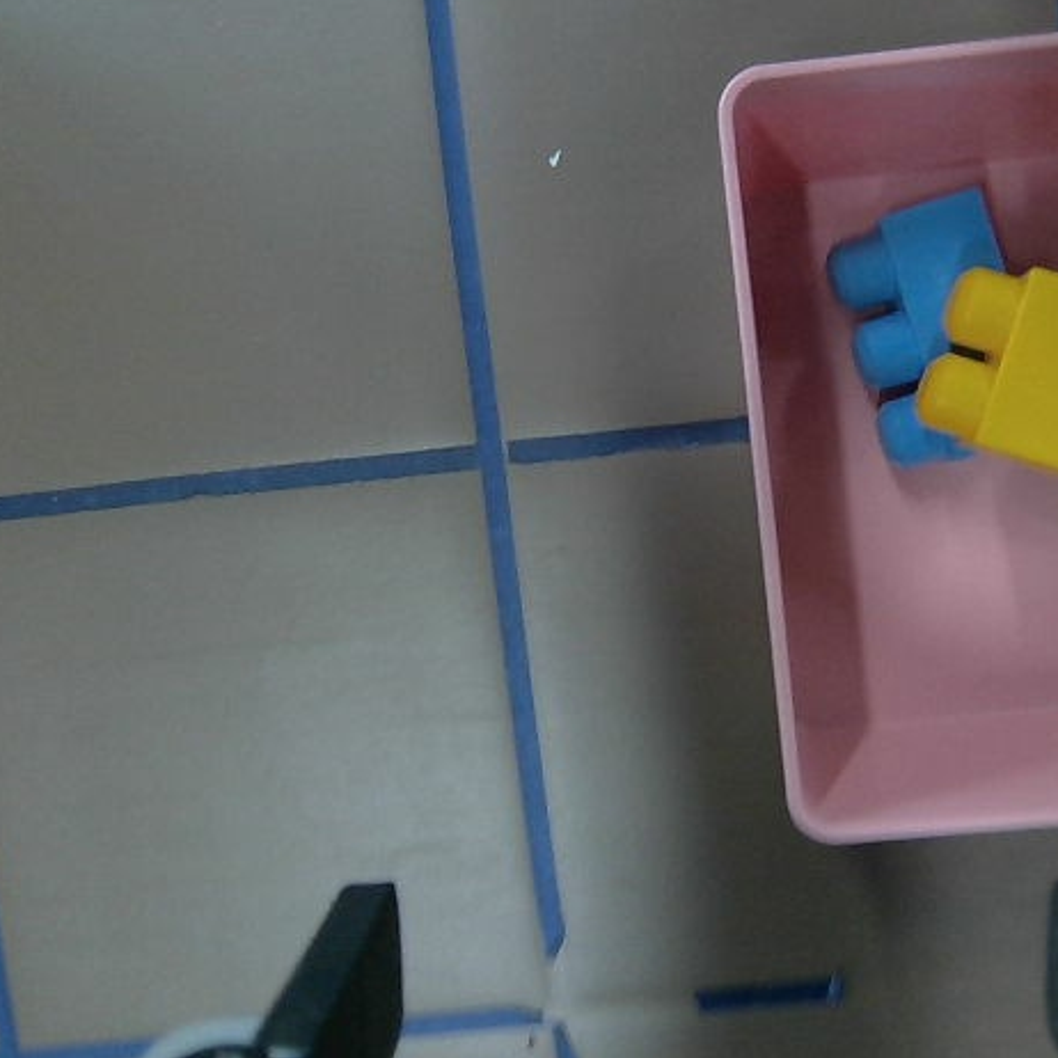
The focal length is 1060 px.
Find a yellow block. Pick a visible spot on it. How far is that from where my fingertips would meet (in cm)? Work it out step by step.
Where the fingertips would meet: pixel (732, 898), depth ~ 16.0 cm
Yellow block: pixel (1052, 330), depth ~ 35.4 cm
Forward = object depth - fingertip depth = 35.4 - 16.0 = 19.4 cm
Right of the fingertips ~ 12.2 cm
Down from the fingertips ~ -12.0 cm
Distance = sqrt(forward**2 + right**2 + down**2) = sqrt(19.4**2 + 12.2**2 + (-12.0)**2) = 25.9 cm
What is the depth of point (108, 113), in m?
0.428
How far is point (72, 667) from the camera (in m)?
0.442
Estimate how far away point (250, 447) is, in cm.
43.4
